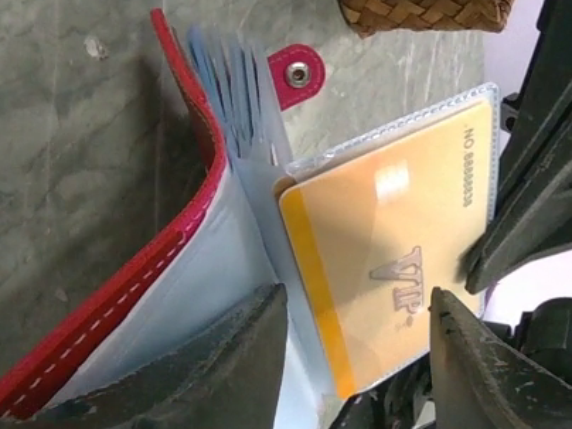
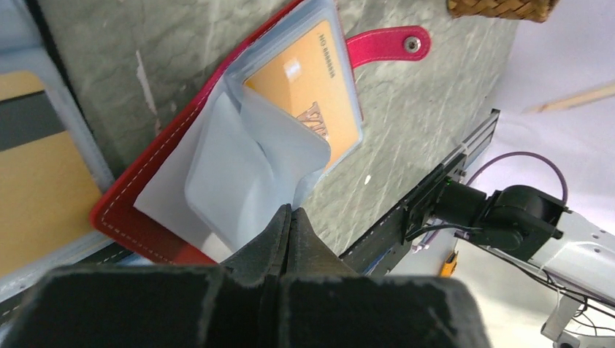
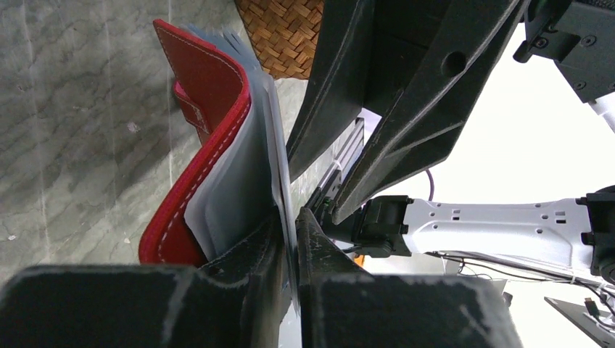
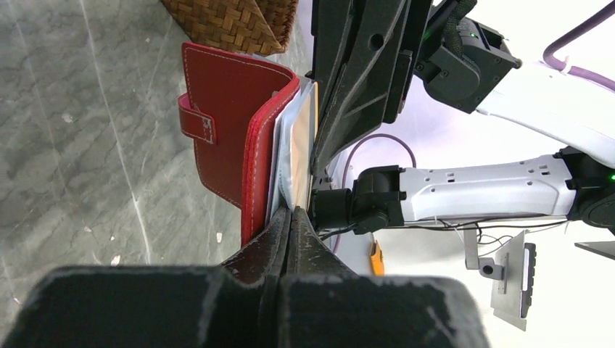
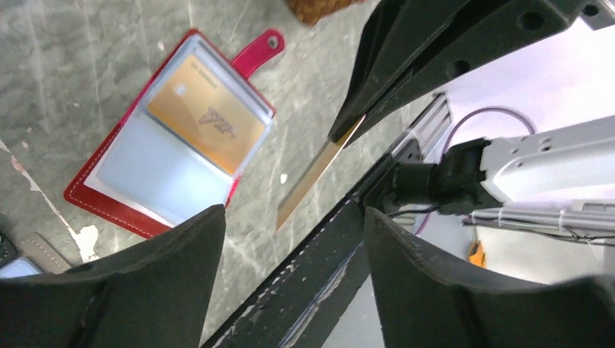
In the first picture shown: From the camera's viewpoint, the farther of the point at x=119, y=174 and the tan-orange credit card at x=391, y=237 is the point at x=119, y=174.
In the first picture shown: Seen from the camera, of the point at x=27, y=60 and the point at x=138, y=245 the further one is the point at x=138, y=245.
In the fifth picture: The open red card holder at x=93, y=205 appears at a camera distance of 19.8cm.
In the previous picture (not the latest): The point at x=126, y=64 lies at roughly 23.0cm from the camera.
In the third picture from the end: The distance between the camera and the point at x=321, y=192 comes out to 51.2cm.
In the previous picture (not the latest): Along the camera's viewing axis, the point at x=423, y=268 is 98.8cm out.
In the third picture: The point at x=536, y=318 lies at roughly 80.1cm from the camera.
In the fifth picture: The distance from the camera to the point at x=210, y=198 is 24.9cm.
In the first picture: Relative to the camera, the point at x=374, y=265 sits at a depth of 15.1cm.
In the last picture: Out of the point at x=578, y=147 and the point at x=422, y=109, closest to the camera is the point at x=578, y=147.
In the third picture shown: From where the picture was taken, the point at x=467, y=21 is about 11.2cm away.
